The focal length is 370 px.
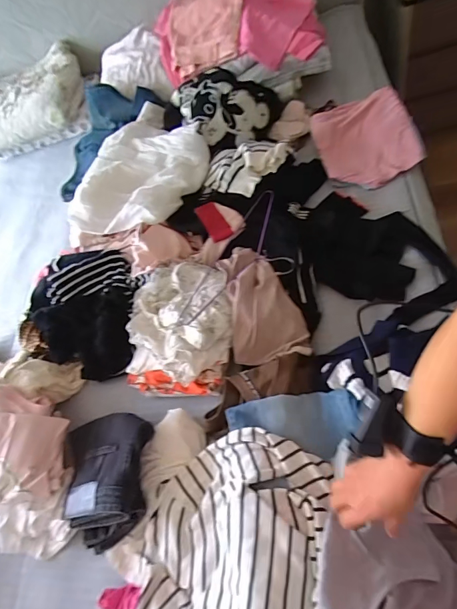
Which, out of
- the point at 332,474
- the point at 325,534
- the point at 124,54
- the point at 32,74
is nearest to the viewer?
the point at 325,534

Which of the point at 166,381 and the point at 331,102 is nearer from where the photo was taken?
the point at 166,381

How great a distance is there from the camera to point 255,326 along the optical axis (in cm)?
71.6

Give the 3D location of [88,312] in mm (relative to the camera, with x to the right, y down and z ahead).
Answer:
(-329, 18, 878)

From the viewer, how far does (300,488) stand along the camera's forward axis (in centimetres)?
56.1

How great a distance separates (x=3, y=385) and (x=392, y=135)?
3.560ft

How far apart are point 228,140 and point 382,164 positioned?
0.396 meters

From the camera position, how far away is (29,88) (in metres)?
1.368

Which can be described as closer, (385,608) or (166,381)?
(385,608)

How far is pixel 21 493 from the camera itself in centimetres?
70.1

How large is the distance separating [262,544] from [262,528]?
0.066 feet

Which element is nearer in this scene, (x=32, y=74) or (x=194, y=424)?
(x=194, y=424)

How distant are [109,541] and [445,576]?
536 millimetres

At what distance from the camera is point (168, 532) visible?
62.2 cm

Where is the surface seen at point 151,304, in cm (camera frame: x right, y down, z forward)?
(-16.6, 0.1, 80.4)

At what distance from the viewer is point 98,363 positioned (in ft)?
2.723

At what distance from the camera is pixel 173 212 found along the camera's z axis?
915mm

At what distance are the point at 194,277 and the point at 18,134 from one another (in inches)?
40.70

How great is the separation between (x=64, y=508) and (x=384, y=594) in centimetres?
53.9

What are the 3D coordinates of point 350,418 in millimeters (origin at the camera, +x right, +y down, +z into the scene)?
(196, 184, 599)

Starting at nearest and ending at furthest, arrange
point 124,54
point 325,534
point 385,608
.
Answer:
point 385,608 < point 325,534 < point 124,54

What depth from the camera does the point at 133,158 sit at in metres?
1.009

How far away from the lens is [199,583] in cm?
57.1
